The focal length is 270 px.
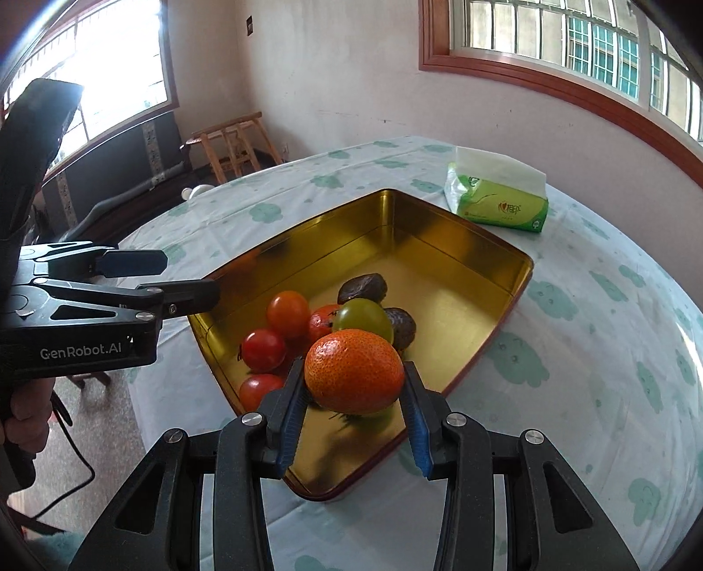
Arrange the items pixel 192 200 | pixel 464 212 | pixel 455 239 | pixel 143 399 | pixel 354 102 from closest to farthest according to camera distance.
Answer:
pixel 143 399 → pixel 455 239 → pixel 464 212 → pixel 192 200 → pixel 354 102

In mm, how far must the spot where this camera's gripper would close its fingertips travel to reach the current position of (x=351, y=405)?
32

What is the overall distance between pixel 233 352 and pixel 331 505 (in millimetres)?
135

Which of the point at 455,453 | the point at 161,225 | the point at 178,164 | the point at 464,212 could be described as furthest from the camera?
the point at 178,164

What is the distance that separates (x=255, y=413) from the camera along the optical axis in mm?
78

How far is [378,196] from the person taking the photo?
27.2 centimetres

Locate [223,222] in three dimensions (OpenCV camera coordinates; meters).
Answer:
(-0.184, -0.107, 0.343)

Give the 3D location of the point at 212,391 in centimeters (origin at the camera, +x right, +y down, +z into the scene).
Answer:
(-10.5, 7.0, 17.4)

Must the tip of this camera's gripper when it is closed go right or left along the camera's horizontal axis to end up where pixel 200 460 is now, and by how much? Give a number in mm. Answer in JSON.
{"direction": "left", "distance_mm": 47}

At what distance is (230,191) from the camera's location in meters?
0.422

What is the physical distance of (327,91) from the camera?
115.9cm

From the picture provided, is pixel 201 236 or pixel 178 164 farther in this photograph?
pixel 178 164

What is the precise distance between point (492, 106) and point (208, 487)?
3.292 ft

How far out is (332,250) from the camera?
0.904 ft

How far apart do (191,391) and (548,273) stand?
0.367 metres

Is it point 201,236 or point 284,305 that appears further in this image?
point 201,236

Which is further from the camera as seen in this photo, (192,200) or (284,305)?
(192,200)

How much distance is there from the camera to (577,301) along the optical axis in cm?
21.7

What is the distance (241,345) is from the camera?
0.174m

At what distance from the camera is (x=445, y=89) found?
0.685 meters

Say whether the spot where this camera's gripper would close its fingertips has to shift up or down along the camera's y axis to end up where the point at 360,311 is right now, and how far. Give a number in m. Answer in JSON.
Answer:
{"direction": "up", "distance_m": 0.029}

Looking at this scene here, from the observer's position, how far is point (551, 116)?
0.462 meters

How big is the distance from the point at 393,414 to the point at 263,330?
0.342 ft

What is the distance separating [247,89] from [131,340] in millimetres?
2974

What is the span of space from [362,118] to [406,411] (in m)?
1.328

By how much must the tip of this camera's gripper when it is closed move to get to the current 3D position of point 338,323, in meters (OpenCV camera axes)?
(-0.009, -0.022, 0.020)

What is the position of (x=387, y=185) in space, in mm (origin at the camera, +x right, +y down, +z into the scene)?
(54, -177, 397)
